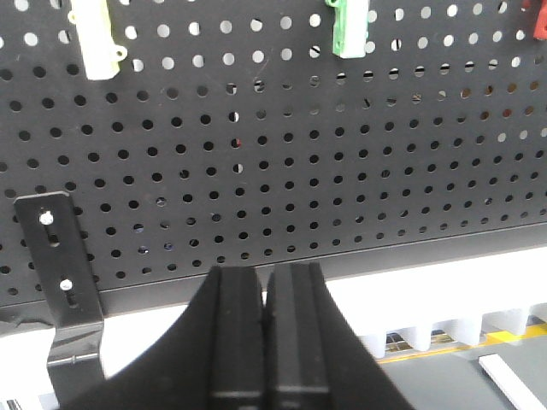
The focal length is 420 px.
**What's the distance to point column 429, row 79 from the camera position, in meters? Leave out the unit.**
0.258

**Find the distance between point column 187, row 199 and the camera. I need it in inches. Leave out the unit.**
10.5

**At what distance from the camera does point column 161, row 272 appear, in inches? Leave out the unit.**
11.0

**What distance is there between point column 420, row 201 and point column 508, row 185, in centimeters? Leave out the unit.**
6.7

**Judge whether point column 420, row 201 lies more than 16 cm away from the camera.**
Yes

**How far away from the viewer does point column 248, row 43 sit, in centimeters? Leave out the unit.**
23.0

